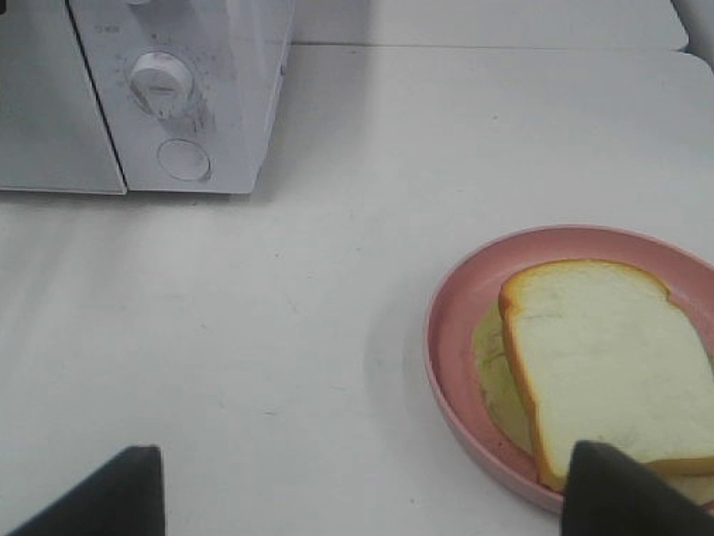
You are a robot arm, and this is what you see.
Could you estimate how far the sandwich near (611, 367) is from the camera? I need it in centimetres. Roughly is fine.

37 centimetres

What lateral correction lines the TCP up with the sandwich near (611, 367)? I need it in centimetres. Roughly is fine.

right: 14 centimetres

